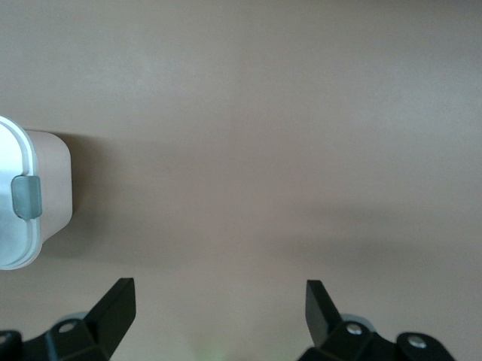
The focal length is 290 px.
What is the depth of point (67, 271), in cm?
62.4
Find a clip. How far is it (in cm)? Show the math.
Pixel: (28, 197)
Edge pixels: (25, 175), (28, 220)
Apparent span = √((28 - 25)² + (220 - 175)²) = 45 px
Real span ≈ 6.6 cm
Depth = focal length · real span / apparent span = 290 · 6.6 / 45 = 42.5 cm
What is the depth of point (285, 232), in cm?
59.7
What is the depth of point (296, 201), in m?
0.584
